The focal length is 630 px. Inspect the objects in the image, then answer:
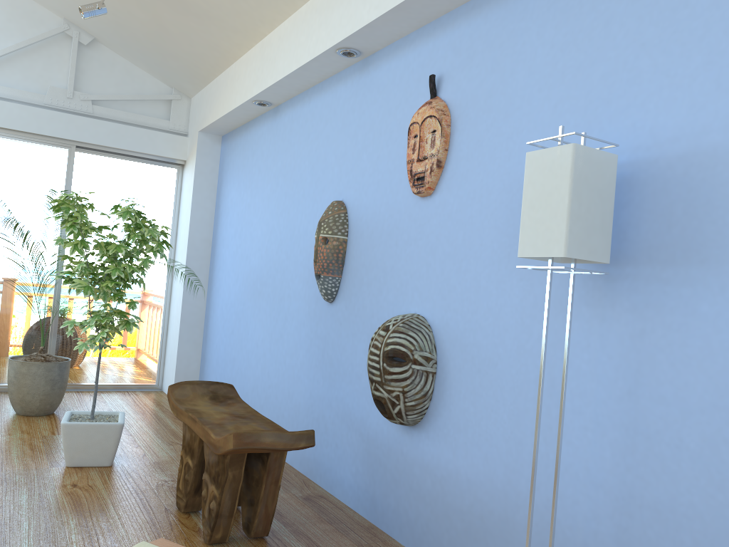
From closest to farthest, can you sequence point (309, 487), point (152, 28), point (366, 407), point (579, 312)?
point (579, 312) < point (366, 407) < point (309, 487) < point (152, 28)

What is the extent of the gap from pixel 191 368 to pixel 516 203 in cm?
375

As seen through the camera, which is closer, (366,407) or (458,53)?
(458,53)

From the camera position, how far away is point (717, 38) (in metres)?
1.60

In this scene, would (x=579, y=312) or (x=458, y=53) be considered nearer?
(x=579, y=312)

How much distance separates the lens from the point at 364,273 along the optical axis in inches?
119

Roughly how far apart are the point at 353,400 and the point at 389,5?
1.78 metres

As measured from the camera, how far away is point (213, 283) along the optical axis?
16.9 feet

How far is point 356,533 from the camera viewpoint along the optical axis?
2652 mm

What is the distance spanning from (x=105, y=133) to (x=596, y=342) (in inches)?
177

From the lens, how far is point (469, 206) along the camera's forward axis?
239 centimetres

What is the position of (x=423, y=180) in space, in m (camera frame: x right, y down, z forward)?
(0.25, -0.38, 2.61)

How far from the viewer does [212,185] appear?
527cm

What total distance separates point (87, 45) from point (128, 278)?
2.75 m

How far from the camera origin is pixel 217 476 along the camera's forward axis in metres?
2.38

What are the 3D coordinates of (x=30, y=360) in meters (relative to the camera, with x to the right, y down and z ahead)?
(-2.20, 0.57, 4.16)

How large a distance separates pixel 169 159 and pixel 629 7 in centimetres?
434

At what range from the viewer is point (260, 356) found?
4.10m

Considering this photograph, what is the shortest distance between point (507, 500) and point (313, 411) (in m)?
1.48

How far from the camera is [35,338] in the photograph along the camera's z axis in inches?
195

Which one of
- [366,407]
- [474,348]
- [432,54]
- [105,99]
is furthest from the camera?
[105,99]

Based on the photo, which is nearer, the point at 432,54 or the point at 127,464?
the point at 432,54

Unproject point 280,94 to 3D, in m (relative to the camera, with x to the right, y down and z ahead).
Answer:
(-0.53, -1.13, 3.98)
